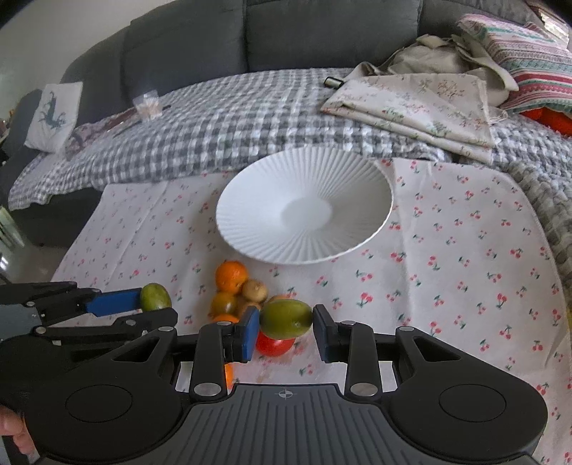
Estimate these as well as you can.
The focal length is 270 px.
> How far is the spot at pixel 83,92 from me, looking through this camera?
84.2 cm
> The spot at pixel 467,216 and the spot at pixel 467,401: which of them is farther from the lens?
The spot at pixel 467,216
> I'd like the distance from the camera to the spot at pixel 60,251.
78.8 cm
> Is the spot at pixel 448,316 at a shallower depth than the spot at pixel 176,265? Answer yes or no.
Yes
